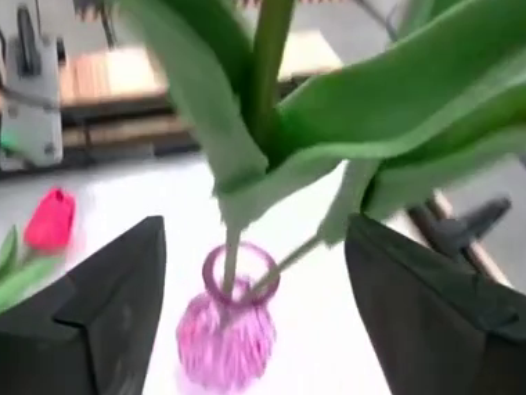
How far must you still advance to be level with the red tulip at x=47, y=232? Around 0.179 metres to go.
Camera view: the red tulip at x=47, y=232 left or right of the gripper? Left, as far as I can tell.
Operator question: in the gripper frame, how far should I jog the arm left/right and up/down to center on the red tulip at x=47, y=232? Go 0.128 metres to the left and 0.101 metres down.
